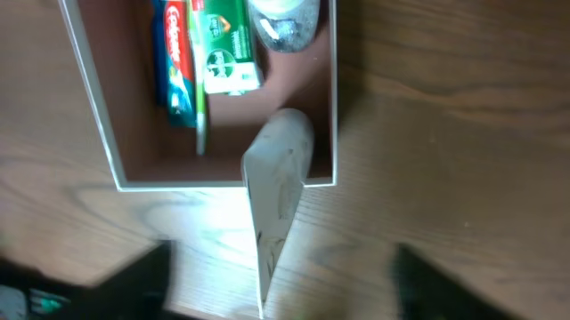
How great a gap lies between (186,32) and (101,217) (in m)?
0.27

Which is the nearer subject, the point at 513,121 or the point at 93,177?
the point at 513,121

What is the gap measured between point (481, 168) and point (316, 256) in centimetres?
21.4

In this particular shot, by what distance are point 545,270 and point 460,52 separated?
283 mm

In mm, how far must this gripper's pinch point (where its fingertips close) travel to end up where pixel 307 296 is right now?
339

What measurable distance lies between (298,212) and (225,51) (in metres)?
0.20

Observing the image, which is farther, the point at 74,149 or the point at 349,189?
the point at 74,149

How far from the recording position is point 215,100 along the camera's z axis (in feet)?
1.02

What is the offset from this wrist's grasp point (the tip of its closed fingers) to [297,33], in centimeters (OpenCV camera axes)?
(1.1, -12.0, 10.0)

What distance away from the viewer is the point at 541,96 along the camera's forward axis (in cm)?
27.6

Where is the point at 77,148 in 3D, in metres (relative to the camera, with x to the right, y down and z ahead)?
(-0.252, -0.013, 0.352)

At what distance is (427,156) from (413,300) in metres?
0.26

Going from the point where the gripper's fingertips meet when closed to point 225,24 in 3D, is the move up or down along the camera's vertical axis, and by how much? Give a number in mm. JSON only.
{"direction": "up", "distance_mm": 155}

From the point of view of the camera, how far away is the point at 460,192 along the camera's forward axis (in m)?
0.32

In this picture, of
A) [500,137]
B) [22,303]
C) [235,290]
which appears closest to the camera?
[500,137]

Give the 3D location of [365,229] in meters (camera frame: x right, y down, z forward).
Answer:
(0.100, 0.086, 0.348)

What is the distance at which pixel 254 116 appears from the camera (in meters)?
0.31

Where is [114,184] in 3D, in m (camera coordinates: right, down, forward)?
(-0.213, 0.033, 0.365)

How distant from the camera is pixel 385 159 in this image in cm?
31.5

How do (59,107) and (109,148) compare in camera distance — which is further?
(59,107)

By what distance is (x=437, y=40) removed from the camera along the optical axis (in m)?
0.27

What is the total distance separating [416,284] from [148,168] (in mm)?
278

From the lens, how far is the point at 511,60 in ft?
0.88

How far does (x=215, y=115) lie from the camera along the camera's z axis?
0.32 meters

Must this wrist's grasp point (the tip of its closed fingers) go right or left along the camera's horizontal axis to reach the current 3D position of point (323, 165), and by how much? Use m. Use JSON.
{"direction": "right", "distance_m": 0.040}

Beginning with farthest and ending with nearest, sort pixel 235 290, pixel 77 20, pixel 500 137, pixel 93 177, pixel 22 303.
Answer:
pixel 22 303 → pixel 235 290 → pixel 93 177 → pixel 500 137 → pixel 77 20

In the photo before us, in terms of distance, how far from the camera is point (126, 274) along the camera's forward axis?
7.0 centimetres
